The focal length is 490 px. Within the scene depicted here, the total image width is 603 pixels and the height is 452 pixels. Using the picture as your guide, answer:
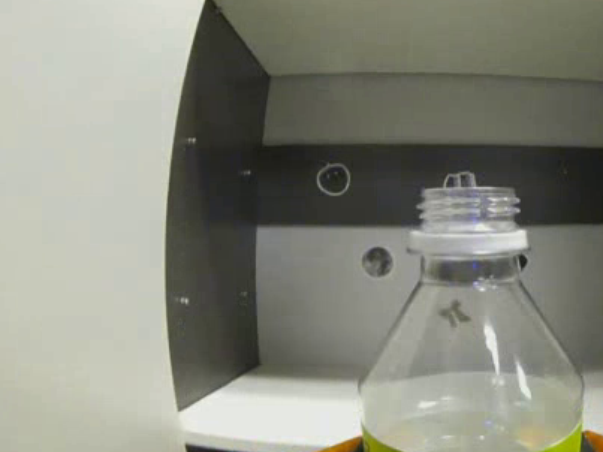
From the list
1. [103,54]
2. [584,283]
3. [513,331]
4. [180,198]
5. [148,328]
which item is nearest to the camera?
[513,331]

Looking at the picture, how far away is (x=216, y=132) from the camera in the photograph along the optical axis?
1.628 feet

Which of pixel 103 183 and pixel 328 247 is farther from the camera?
pixel 328 247

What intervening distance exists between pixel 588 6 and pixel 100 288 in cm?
51.1

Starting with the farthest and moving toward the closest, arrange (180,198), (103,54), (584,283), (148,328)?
(584,283), (180,198), (148,328), (103,54)

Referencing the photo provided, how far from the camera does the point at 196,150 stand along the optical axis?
1.471 feet

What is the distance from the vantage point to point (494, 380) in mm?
102

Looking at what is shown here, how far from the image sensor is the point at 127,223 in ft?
1.059

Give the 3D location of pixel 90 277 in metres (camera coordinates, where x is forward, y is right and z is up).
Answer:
(0.278, -0.135, -0.035)

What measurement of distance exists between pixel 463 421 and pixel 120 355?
26.1 cm

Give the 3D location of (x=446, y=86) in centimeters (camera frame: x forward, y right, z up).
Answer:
(60.5, 18.8, 21.8)

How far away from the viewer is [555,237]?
0.544 m

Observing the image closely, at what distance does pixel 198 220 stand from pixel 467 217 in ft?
1.231

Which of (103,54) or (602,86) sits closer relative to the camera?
(103,54)

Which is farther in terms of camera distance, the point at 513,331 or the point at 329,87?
the point at 329,87

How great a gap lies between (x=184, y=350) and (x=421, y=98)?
0.460 m

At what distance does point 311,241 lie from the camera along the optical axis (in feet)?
2.021

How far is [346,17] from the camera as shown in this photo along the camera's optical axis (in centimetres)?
47.7

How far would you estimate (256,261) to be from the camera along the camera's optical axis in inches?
24.80

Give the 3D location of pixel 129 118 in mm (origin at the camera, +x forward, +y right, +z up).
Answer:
(317, -127, 81)

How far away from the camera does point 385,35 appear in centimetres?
51.3

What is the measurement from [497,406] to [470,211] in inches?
2.16

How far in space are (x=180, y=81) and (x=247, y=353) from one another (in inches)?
14.46
